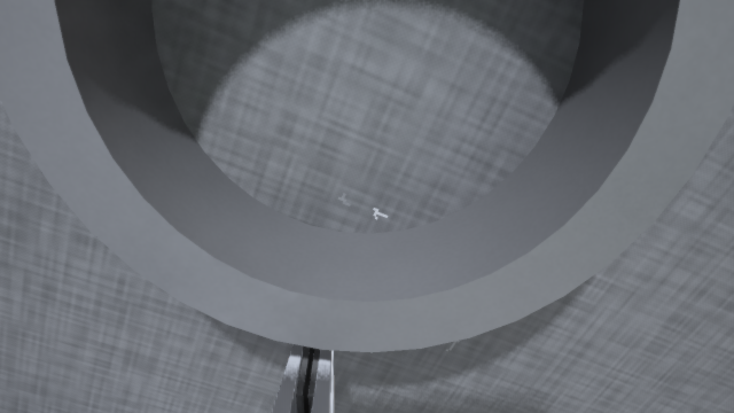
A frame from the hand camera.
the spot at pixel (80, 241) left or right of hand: Left.
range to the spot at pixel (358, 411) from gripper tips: 1in.
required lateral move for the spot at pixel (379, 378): Right.
